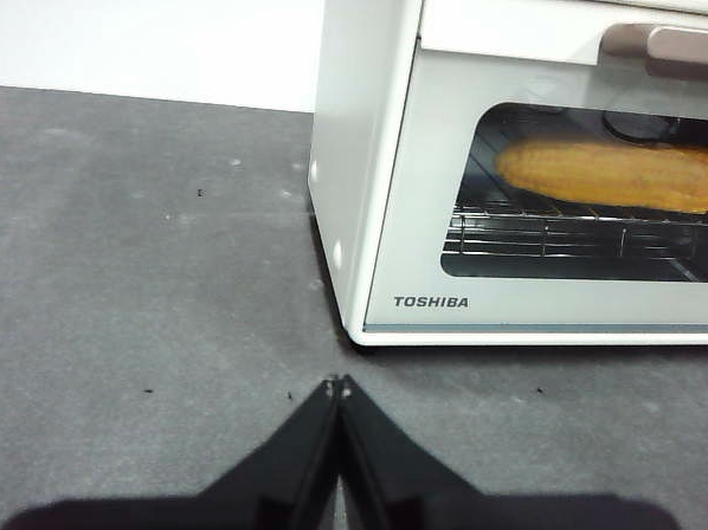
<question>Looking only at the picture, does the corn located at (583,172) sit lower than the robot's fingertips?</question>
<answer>No.</answer>
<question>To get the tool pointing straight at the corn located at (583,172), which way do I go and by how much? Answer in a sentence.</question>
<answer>Translate 114 mm to the right and 32 mm up.</answer>
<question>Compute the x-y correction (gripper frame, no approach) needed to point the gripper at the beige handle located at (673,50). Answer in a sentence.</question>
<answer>Aligning the claw with the beige handle located at (673,50) in the end effector's frame takes 117 mm to the right and 82 mm up.</answer>
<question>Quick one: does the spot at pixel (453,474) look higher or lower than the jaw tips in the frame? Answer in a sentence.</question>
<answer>In the frame, the spot at pixel (453,474) appears lower than the jaw tips.</answer>
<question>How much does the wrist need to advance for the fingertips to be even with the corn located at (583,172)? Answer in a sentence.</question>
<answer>I'd say 152 mm.</answer>
